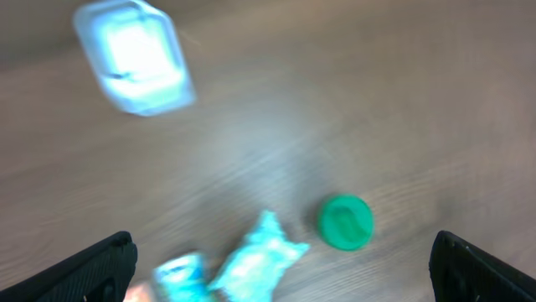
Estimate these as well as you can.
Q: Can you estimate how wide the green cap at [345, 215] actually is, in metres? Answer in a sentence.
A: The green cap at [345, 215] has a width of 0.068 metres.
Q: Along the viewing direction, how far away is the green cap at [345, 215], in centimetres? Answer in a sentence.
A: The camera sees the green cap at [345, 215] at a depth of 33.2 centimetres.
